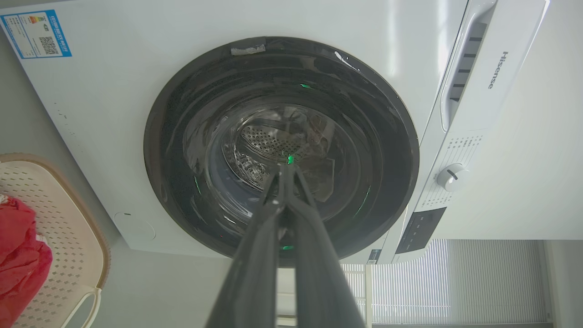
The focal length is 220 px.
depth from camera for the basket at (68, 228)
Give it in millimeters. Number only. 376
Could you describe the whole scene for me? A white Hisense front-loading washing machine fills most of the view, turned sideways, with its dark round door facing the camera and a gripper's fingers in front of it. A pale perforated laundry basket holding red fabric sits at the lower left. A window with blinds is visible at the lower right.
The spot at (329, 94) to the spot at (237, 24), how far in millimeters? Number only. 168
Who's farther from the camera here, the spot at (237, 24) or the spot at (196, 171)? spot at (196, 171)
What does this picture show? It shows a gripper in front of the round door of a white front-loading washing machine, with a laundry basket off to one side.
